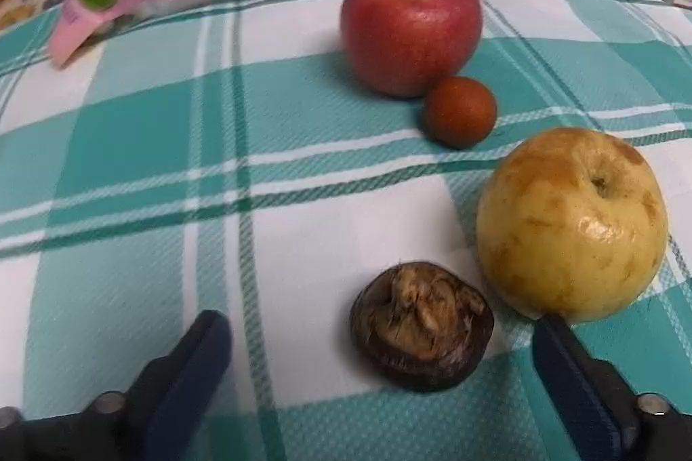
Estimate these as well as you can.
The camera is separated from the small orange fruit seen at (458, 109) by 16.7 cm.
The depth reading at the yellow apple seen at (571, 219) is 10.0 cm.
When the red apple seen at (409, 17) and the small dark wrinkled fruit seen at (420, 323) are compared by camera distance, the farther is the red apple.
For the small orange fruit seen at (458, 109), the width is 3.0 cm.
